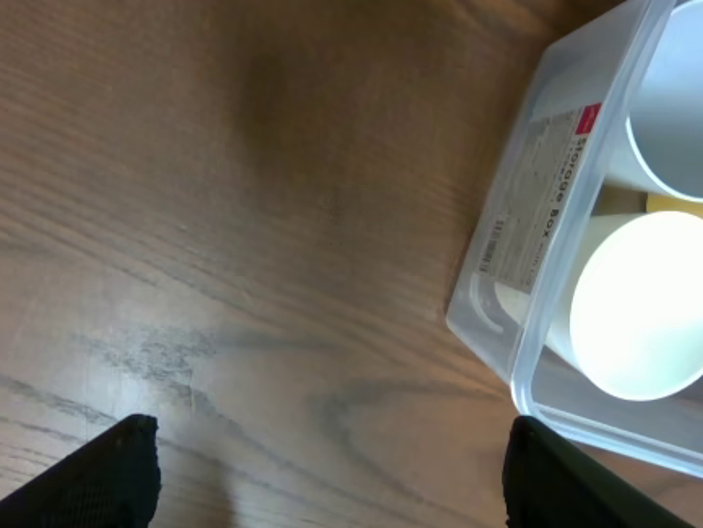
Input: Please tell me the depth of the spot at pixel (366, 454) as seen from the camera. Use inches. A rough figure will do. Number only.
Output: 12
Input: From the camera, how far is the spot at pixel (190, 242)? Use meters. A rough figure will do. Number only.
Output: 0.26
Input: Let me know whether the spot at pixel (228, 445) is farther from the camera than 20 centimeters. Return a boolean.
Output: True
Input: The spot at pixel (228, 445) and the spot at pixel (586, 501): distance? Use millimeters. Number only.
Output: 238
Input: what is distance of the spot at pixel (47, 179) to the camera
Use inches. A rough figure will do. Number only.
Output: 9
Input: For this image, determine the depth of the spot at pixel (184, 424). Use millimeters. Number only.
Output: 269
